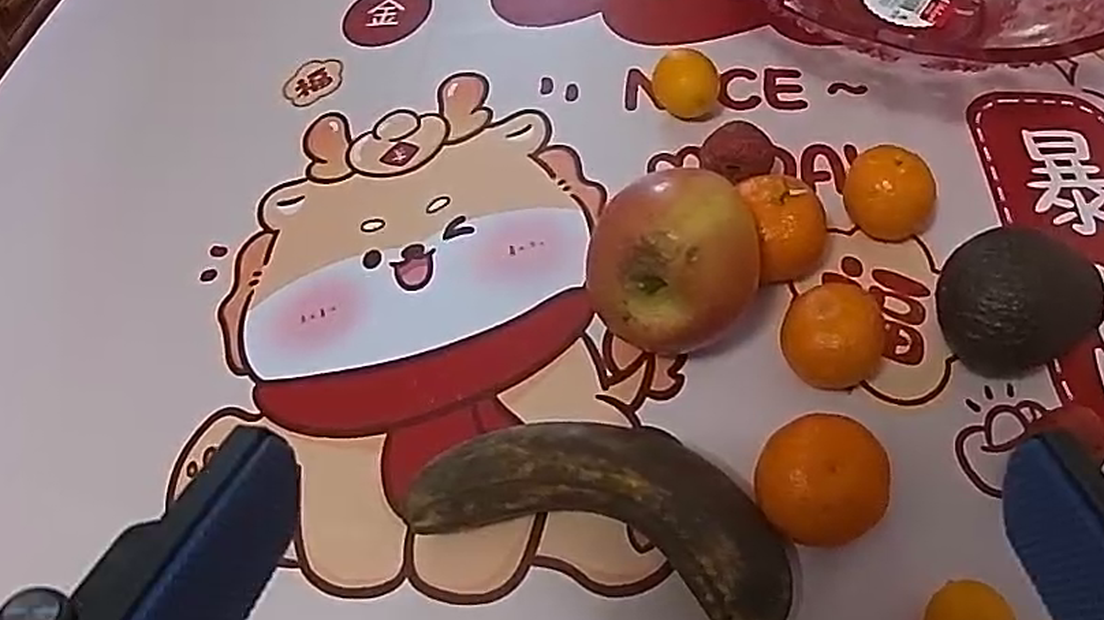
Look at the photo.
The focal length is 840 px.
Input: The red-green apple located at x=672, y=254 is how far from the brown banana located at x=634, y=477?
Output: 0.075 meters
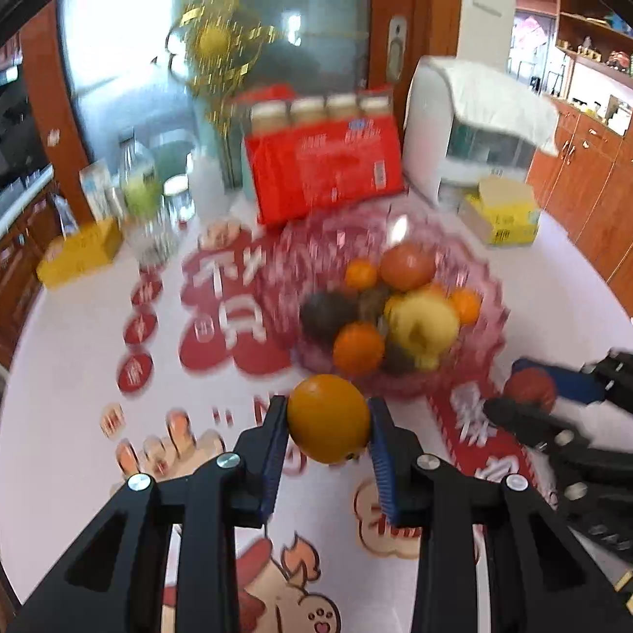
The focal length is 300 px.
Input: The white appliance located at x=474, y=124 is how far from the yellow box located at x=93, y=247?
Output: 0.655 meters
